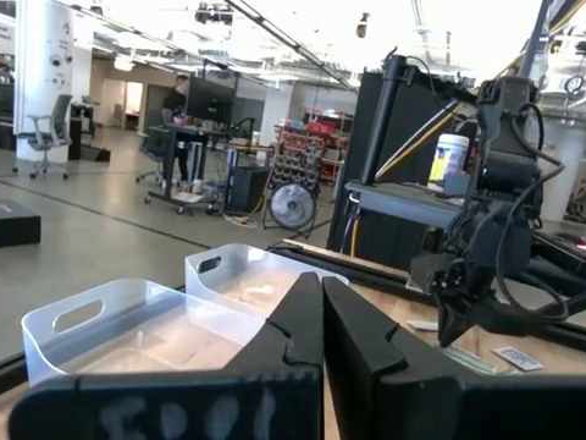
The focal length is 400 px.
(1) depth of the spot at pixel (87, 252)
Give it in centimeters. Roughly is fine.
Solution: It's about 244 centimeters away.
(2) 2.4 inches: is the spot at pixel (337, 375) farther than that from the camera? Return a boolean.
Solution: True
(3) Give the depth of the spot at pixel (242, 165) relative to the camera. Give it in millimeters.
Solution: That's 3714 millimeters.
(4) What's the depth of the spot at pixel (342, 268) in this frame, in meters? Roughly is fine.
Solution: The camera is 0.71 meters from the spot at pixel (342, 268).
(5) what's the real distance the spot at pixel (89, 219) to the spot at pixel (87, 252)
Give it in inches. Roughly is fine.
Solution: 24 inches or so.
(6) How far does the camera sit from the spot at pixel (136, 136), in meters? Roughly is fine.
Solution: Depth: 5.12 meters.
